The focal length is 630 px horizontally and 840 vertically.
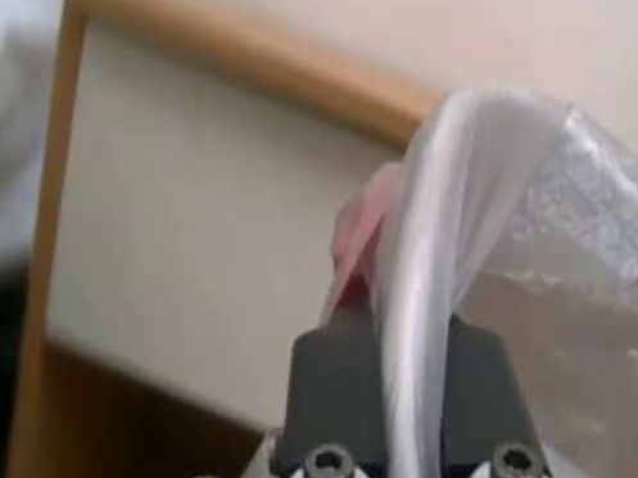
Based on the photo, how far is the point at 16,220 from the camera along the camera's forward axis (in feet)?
1.427

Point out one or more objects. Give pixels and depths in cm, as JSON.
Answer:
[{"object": "bag", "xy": [430, 229], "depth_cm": 11.7}]

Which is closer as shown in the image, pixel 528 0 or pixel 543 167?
pixel 543 167

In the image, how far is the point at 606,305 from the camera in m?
0.163

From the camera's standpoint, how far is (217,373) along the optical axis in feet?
1.227

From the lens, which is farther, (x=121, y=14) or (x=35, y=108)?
(x=35, y=108)

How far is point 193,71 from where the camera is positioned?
34.4cm

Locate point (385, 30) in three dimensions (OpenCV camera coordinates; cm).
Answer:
(6.9, -15.8, 65.5)

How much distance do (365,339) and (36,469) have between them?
0.368 m

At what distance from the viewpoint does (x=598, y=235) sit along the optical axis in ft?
0.516

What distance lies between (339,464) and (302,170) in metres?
0.258

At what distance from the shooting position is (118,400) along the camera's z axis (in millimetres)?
534

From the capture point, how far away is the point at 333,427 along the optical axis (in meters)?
0.103

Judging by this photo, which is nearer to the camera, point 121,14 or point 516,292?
point 516,292

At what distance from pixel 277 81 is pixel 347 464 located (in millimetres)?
249

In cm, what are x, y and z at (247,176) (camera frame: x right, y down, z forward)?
(-3.9, -2.5, 35.0)

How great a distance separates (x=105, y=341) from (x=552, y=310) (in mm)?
290

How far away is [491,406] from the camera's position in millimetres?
105
